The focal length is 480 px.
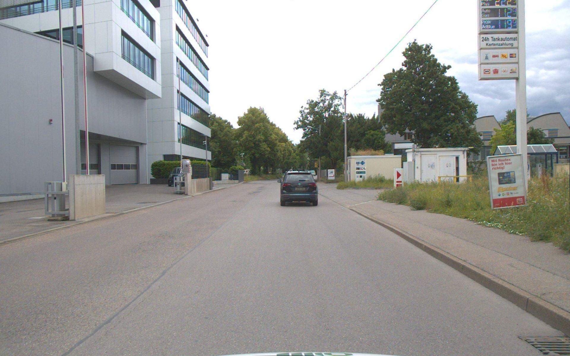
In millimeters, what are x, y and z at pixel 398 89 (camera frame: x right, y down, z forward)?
(11309, -8493, 49756)

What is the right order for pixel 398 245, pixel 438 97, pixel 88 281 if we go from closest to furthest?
1. pixel 88 281
2. pixel 398 245
3. pixel 438 97

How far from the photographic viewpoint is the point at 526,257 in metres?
7.63

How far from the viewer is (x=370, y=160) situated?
4626cm

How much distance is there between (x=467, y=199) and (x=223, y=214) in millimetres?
9095

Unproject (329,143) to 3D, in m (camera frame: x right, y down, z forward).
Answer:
(5.42, -4.12, 65.57)

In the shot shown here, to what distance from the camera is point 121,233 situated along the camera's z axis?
1276 cm

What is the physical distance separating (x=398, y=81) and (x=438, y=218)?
40.4 metres

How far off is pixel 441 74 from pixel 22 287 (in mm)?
47726

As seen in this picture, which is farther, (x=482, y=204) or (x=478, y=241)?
(x=482, y=204)

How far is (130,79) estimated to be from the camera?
123 feet

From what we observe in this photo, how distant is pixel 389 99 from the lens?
2036 inches

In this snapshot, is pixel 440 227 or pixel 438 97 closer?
pixel 440 227

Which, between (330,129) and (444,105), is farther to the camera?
(330,129)

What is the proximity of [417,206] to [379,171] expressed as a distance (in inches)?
1164

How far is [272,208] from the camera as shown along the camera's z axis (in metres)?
21.3

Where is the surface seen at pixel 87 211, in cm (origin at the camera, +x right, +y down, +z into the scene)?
(-689, 117, 1635)

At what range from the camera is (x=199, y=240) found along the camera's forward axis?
11.2m

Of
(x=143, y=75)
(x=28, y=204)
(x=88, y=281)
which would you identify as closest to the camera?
(x=88, y=281)

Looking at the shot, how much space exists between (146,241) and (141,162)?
37.7 m

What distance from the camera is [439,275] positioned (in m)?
7.25

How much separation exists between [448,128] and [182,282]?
4558 centimetres

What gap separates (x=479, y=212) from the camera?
12736 millimetres
